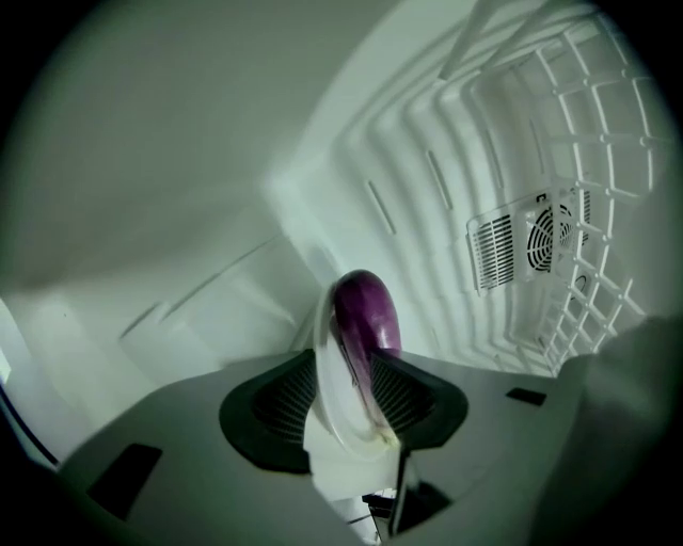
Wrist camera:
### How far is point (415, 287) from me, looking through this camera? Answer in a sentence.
Point (415, 287) is at a depth of 19 cm.

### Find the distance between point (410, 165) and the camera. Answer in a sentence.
In this image, the depth of point (410, 165) is roughly 13 cm.

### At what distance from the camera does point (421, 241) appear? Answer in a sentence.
From the viewpoint of this photo, point (421, 241) is 16 cm away.

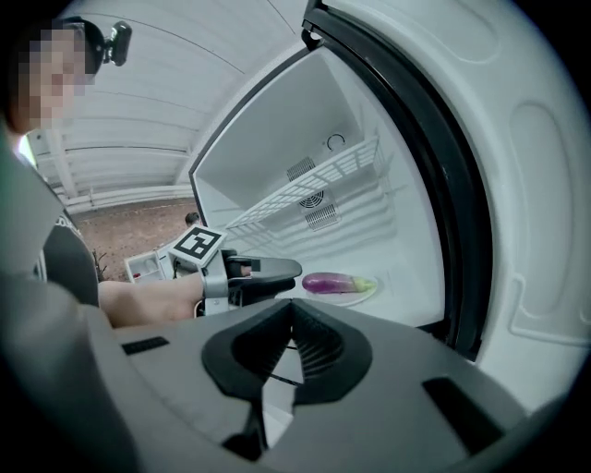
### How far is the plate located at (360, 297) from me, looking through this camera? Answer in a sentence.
The plate located at (360, 297) is at a depth of 25 cm.

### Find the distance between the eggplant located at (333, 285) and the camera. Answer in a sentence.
In this image, the depth of the eggplant located at (333, 285) is roughly 28 cm.

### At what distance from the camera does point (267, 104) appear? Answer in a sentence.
From the viewpoint of this photo, point (267, 104) is 19 cm away.

